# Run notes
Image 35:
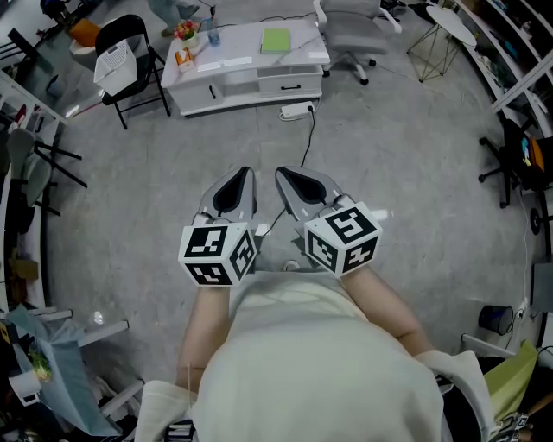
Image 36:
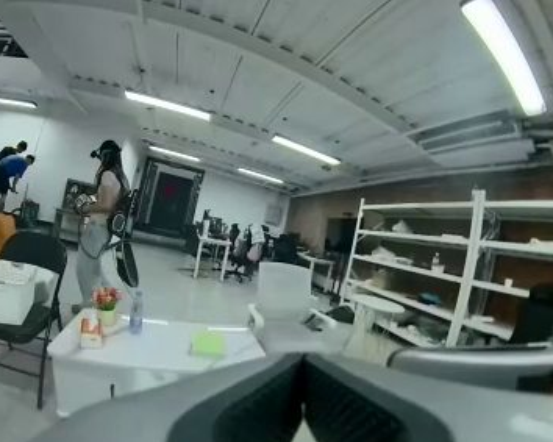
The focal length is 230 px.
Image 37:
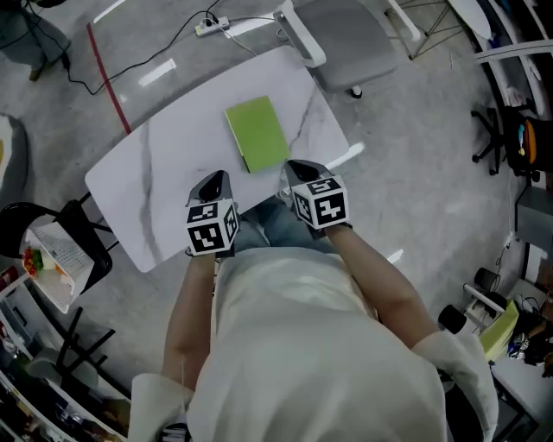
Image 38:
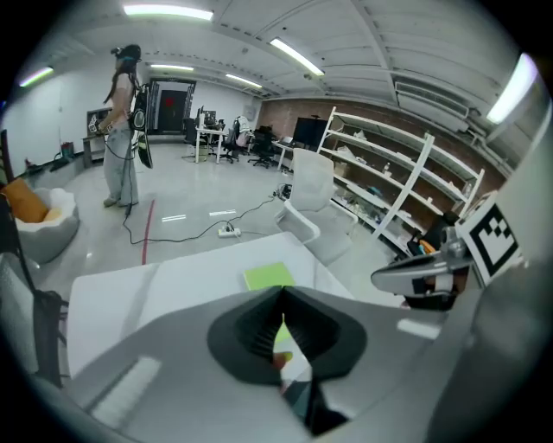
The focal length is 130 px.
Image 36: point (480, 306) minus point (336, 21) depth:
0.47 m
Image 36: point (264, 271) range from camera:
1.73 m
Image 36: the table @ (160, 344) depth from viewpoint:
1.00 m
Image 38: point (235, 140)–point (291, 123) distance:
2.34 m
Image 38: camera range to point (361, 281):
1.16 m
